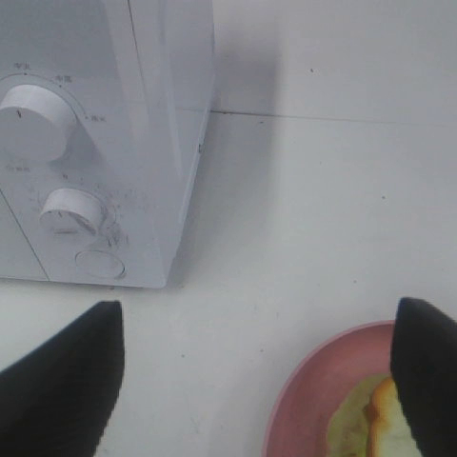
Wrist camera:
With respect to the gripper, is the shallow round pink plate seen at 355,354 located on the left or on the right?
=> right
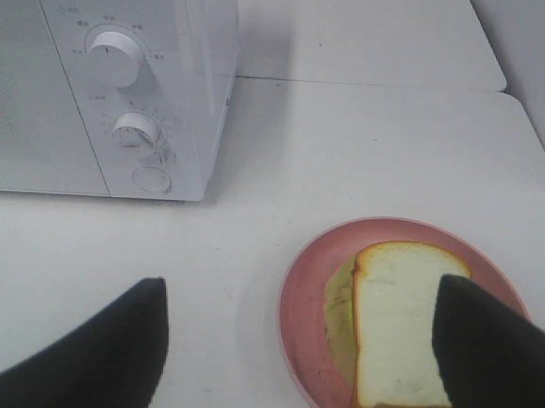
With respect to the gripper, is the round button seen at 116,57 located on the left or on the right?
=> left
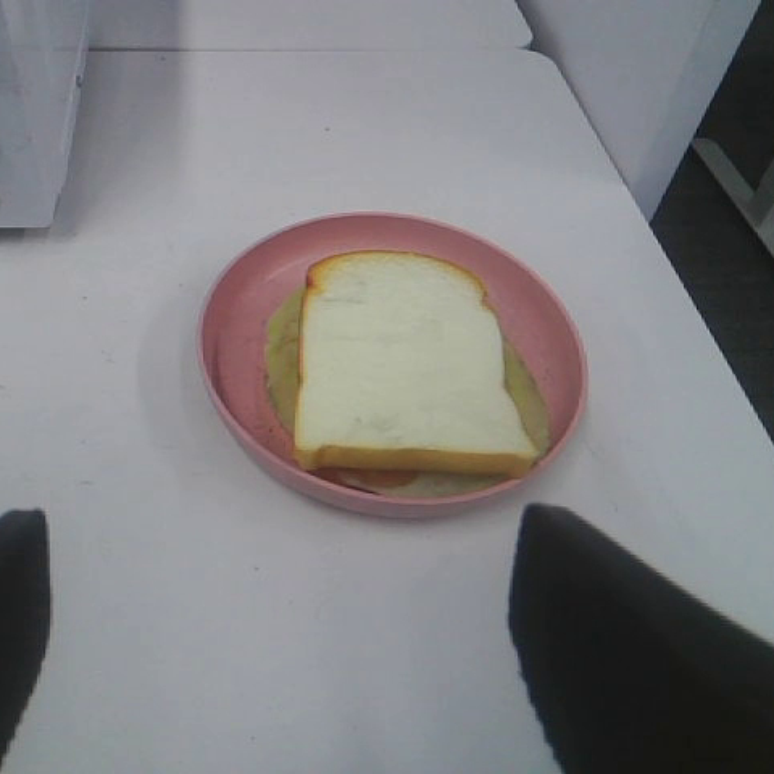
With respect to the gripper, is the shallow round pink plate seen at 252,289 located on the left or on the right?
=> left
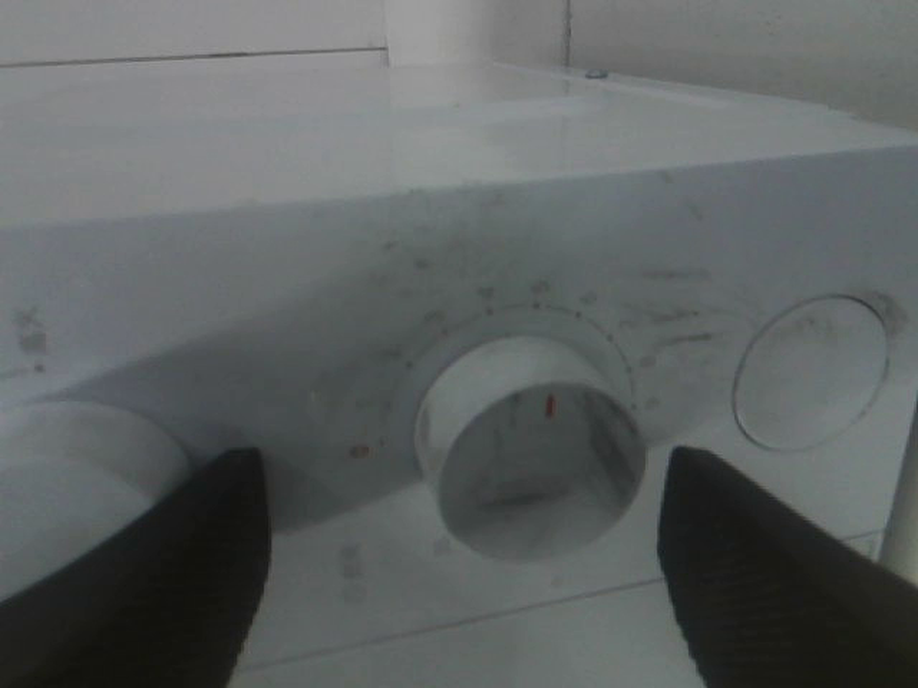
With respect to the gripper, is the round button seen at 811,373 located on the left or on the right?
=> right
